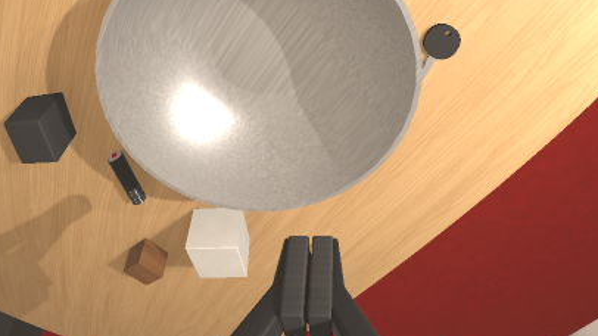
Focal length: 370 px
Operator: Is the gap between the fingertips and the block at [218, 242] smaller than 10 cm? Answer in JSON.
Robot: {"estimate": false}
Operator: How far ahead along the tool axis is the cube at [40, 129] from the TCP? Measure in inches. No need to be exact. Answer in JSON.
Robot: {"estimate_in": 4}
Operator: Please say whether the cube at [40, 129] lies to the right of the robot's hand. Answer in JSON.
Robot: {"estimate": false}
